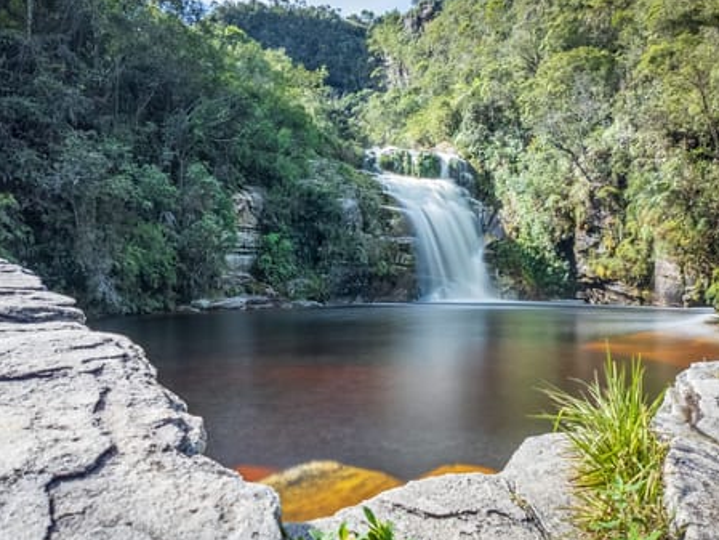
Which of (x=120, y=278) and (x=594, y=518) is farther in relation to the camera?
(x=120, y=278)

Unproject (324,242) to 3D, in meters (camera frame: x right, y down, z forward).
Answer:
(-1.31, -1.02, 17.42)

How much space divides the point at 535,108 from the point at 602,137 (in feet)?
15.2

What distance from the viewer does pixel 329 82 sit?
5230 cm

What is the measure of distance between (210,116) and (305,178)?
4043 millimetres

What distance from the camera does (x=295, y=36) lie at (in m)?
52.0

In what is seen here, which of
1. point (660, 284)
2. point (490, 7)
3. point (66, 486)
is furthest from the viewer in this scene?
point (490, 7)

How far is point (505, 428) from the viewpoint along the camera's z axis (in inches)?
172

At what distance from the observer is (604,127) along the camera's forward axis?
18.5 meters

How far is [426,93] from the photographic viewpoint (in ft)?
120

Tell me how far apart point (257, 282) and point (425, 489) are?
14218 millimetres

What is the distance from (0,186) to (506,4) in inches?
1441

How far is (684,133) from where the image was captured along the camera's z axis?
1459cm

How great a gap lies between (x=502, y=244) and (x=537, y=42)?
14.9m

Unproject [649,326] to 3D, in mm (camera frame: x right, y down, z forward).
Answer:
(6616, 1277, 10503)

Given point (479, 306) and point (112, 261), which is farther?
point (479, 306)

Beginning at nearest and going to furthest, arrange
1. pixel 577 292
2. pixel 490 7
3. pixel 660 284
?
1. pixel 660 284
2. pixel 577 292
3. pixel 490 7

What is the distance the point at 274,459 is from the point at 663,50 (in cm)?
1967

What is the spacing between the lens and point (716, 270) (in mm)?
11963

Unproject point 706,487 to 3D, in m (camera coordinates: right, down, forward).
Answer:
(1.30, 0.81, 1.71)

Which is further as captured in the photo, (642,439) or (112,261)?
(112,261)

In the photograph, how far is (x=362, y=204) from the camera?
18.5 meters

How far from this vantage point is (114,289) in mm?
12153
